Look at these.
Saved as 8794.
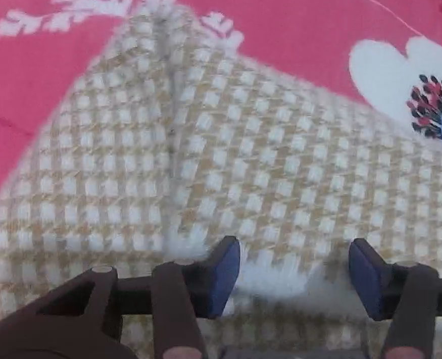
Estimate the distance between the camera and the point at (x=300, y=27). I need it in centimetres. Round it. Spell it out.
Thirty centimetres
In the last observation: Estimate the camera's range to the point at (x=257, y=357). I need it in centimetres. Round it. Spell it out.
Six centimetres
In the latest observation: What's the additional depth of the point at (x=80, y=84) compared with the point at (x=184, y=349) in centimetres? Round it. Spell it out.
Twelve centimetres
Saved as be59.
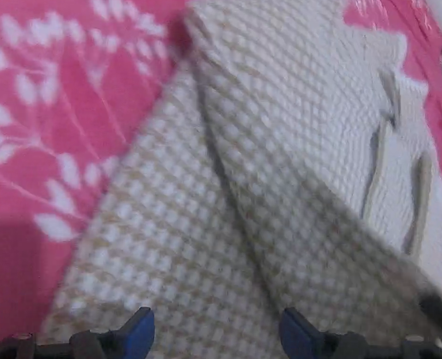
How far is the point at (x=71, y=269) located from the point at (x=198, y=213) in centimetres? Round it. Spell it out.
Nine centimetres
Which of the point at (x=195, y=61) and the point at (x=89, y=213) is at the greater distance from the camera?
The point at (x=195, y=61)
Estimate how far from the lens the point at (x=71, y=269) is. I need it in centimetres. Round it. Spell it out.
Eighteen centimetres
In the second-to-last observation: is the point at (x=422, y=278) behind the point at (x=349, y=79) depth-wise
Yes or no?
No
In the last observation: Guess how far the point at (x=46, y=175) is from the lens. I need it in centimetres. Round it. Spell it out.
Nineteen centimetres
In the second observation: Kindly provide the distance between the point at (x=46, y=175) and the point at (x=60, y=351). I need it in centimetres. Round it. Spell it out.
Fourteen centimetres
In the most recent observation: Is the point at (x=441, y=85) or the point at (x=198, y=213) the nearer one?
The point at (x=198, y=213)
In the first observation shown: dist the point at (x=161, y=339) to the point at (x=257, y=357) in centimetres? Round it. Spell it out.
Two centimetres
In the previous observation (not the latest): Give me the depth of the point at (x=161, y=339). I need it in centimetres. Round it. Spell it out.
Seven centimetres
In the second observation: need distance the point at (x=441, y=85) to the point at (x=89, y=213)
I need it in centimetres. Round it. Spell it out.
Ninety-one centimetres
